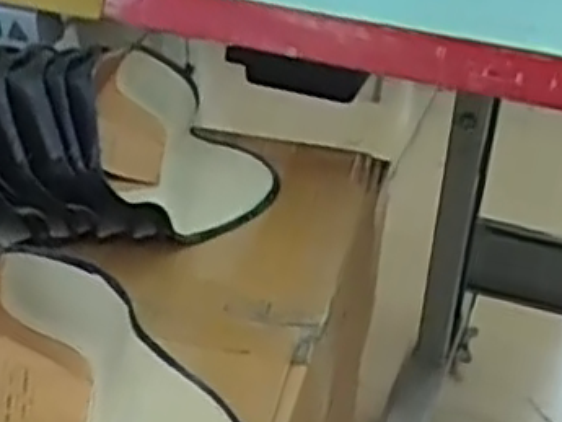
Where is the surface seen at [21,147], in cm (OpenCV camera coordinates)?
(-19.9, -4.9, 72.6)

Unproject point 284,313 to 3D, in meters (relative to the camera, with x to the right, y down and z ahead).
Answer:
(0.002, 0.076, 0.708)

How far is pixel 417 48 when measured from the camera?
76.7cm

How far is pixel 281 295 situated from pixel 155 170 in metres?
0.174

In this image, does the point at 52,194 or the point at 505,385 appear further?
the point at 505,385

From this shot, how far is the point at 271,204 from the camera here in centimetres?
80.1

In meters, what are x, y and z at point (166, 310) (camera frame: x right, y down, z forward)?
(-0.085, 0.074, 0.709)

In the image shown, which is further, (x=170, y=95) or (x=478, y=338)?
(x=478, y=338)

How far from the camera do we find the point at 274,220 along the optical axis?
2.536 ft

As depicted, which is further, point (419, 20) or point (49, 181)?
point (419, 20)

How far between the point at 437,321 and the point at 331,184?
1.674ft

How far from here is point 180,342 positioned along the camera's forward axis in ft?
2.222

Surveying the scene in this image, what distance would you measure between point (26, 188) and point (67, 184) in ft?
0.108

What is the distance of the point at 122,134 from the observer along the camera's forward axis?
0.817m

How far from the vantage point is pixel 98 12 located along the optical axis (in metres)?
0.867

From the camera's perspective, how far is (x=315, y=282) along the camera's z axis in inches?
28.56

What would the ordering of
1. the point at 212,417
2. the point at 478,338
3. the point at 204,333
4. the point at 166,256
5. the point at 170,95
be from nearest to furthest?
the point at 212,417 < the point at 204,333 < the point at 166,256 < the point at 170,95 < the point at 478,338

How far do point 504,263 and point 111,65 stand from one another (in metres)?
0.661

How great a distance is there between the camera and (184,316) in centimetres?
70.3

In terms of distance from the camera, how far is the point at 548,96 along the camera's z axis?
0.740m

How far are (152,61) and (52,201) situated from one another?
18.0 cm

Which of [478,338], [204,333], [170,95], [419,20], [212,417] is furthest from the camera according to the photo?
[419,20]

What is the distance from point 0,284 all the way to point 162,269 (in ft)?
0.610
